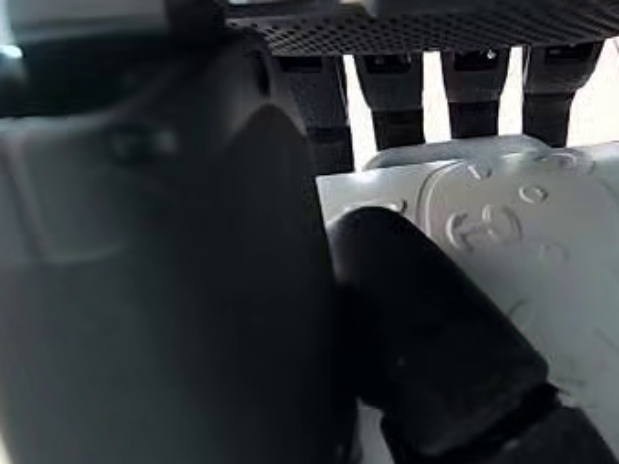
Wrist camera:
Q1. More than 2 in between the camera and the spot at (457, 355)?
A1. Yes.

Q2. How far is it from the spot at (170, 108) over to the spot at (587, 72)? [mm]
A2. 97 mm.

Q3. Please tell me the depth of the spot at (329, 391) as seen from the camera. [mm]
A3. 70 mm.

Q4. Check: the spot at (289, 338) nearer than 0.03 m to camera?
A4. No.

